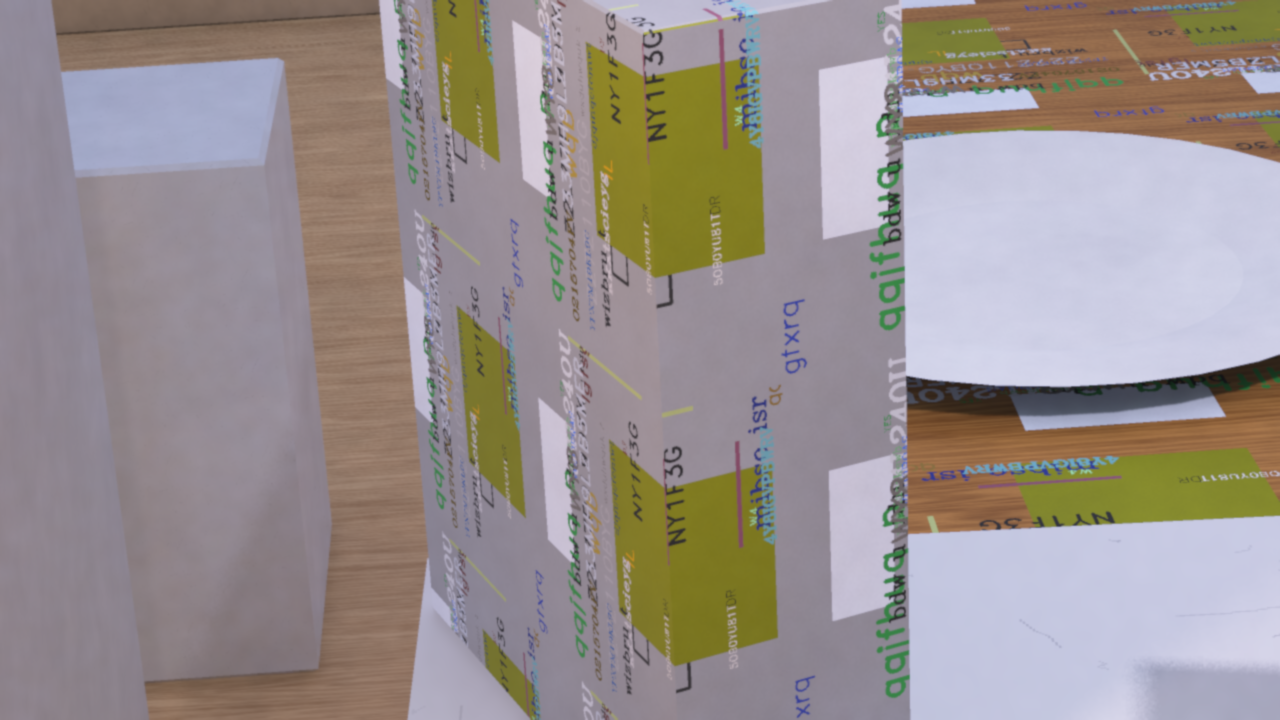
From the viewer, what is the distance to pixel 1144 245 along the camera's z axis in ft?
3.596

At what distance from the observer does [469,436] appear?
788 mm

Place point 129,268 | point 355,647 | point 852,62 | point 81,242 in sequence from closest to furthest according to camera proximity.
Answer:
point 852,62
point 81,242
point 129,268
point 355,647

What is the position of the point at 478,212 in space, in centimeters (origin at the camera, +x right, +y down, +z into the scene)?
(-4.3, -3.9, 74.1)

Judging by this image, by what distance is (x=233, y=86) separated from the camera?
6.794ft

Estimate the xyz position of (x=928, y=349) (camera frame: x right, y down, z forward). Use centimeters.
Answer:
(10.2, -0.4, 99.7)

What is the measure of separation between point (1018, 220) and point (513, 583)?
41.2 cm

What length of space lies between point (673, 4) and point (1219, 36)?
769mm

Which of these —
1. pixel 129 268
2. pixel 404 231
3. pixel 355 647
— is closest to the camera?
pixel 404 231

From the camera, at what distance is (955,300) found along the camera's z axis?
1054 millimetres

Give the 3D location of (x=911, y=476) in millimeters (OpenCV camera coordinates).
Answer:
(89, 38, 928)

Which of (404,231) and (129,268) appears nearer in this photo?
(404,231)

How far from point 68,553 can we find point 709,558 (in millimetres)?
1042

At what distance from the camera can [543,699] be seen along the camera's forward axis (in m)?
0.777

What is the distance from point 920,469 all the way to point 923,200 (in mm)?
239

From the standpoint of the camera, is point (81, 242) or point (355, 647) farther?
point (355, 647)

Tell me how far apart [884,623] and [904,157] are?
1.633 feet

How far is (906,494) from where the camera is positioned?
69.3 centimetres

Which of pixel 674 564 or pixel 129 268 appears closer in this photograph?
pixel 674 564

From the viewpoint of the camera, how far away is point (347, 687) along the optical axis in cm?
205.4

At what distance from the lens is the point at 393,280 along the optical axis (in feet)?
9.157

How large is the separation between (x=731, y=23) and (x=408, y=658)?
1505 mm

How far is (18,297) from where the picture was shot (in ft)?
5.083
